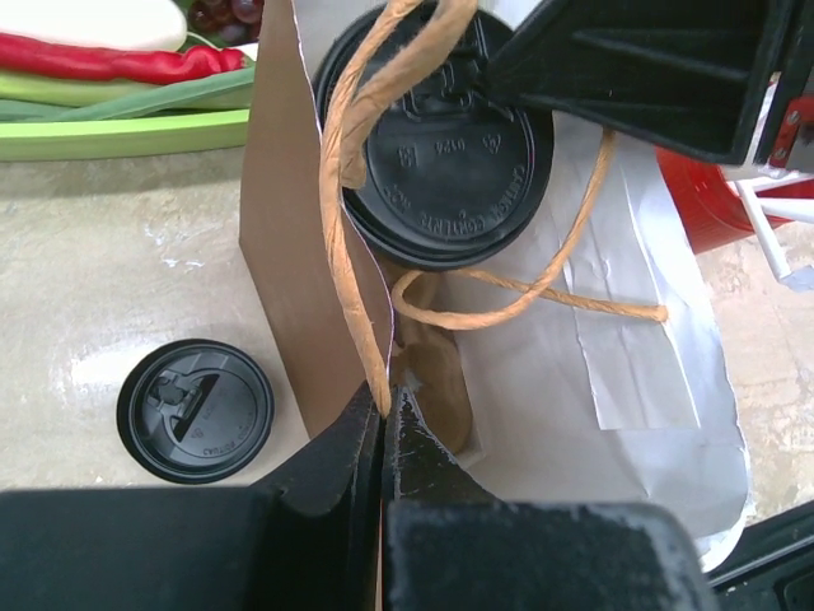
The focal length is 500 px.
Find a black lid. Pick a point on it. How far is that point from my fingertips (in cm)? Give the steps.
Where the fingertips would meet: at (387, 391), depth ~ 14.8 cm
Black lid: at (196, 401), depth ~ 32.8 cm
Forward = object depth - fingertip depth = 32.8 - 14.8 = 18.0 cm
Right of the fingertips ~ -13.7 cm
Down from the fingertips ~ 3.7 cm
Total distance = sqrt(forward**2 + right**2 + down**2) = sqrt(18.0**2 + (-13.7)**2 + 3.7**2) = 22.9 cm
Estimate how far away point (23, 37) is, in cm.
29.7
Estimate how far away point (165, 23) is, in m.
0.322
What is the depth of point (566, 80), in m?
0.148
